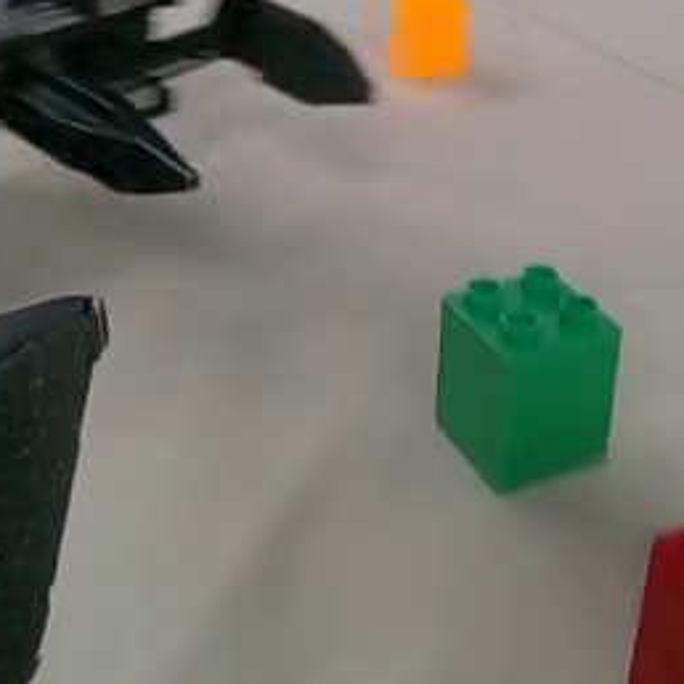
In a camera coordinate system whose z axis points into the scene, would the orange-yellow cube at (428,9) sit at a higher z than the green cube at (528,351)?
Yes
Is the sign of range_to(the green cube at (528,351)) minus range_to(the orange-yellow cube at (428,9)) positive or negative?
Negative
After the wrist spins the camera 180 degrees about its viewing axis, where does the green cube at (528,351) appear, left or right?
Left
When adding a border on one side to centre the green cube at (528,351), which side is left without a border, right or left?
Left
